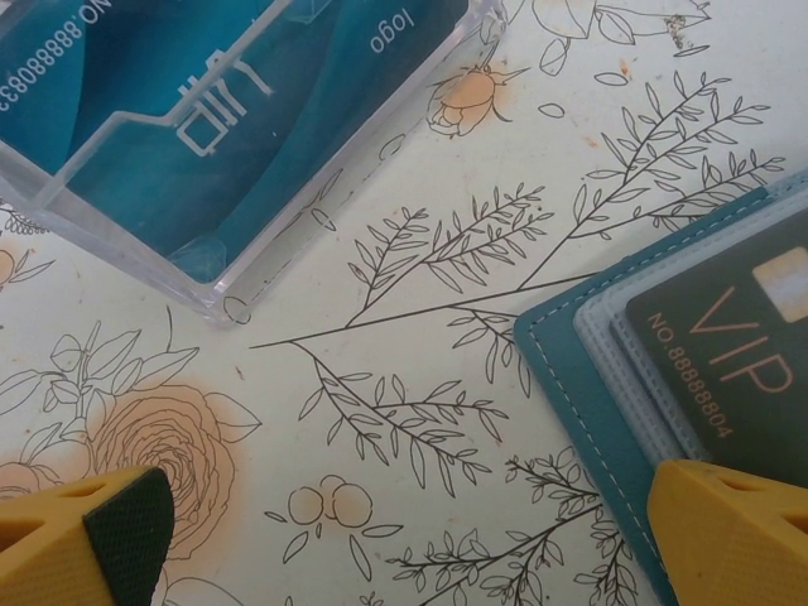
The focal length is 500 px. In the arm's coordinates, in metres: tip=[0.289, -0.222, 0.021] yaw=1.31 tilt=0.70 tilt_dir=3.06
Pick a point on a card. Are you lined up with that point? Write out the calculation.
Card: at (722, 328)
Going straight down, the gripper lands at: (419, 480)
Offset right in the picture ≈ 0.059 m
Offset up in the picture ≈ 0.027 m
Picture right, in the arm's axes = (cos(yaw), sin(yaw)) = (cos(1.31), sin(1.31)) = (0.258, 0.966)
Picture up, in the arm's axes = (-sin(yaw), cos(yaw)) = (-0.966, 0.258)
Move = offset right × picture right + offset up × picture up = 0.059 × (0.258, 0.966) + 0.027 × (-0.966, 0.258) = (-0.011, 0.064) m
Target = tip + move = (0.289, -0.222) + (-0.011, 0.064) = (0.278, -0.158) m
Length of the move = √((-0.011)² + 0.064²) = 0.065 m
Lined up (within 0.02 m)? 0.065 ≥ 0.02, so no
